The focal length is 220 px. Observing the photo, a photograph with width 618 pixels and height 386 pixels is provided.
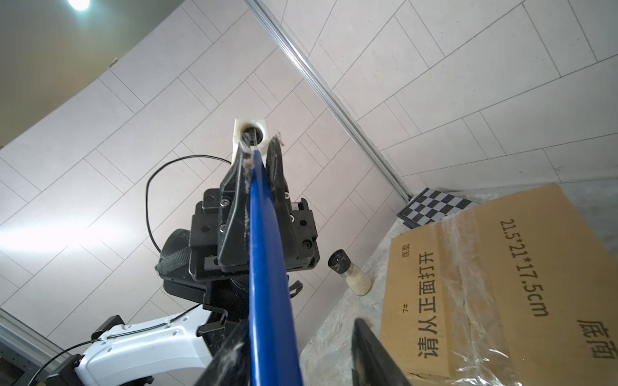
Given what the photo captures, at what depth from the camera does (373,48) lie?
1.755 feet

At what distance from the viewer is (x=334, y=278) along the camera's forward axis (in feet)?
2.530

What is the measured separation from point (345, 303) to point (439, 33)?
655mm

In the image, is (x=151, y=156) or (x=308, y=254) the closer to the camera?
(x=308, y=254)

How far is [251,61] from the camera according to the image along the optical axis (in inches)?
28.23

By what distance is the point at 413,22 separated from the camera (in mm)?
440

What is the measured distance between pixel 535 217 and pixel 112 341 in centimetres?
53.5

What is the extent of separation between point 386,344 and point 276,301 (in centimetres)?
26.0

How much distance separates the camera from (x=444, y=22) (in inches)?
16.00

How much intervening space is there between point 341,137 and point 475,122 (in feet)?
1.283

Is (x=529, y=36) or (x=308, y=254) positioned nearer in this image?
(x=308, y=254)

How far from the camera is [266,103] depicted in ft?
2.392

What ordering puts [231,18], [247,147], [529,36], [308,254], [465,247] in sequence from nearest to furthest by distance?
[247,147] → [308,254] → [465,247] → [529,36] → [231,18]

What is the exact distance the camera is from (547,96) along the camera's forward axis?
1.256 feet

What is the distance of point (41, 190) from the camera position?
575mm

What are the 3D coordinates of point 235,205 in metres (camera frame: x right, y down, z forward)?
(-0.038, -0.002, 0.133)

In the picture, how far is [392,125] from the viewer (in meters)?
0.666

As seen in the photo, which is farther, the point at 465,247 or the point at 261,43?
the point at 261,43

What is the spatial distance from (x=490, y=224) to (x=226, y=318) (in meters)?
0.343

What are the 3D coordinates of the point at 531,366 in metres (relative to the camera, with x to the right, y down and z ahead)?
(0.180, 0.112, 0.165)

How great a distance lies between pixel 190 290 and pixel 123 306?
0.532 metres

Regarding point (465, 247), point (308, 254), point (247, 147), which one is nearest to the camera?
point (247, 147)

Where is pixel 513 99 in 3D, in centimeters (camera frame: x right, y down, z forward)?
(41.7, -19.7, 41.8)
